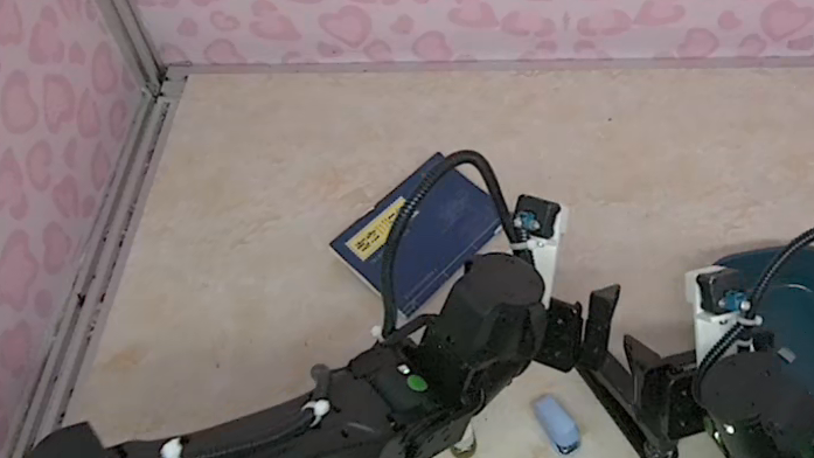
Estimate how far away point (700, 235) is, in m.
1.056
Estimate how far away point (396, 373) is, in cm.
62.3
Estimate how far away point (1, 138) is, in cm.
94.2
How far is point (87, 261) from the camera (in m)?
1.097
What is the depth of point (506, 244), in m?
1.048
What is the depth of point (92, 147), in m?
1.146
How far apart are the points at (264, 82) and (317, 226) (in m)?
0.269
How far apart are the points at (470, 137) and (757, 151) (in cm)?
37.8
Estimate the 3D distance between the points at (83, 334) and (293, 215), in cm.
26.7
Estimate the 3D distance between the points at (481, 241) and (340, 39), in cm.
39.0
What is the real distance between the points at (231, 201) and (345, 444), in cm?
61.2
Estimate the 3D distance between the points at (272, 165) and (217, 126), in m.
0.118
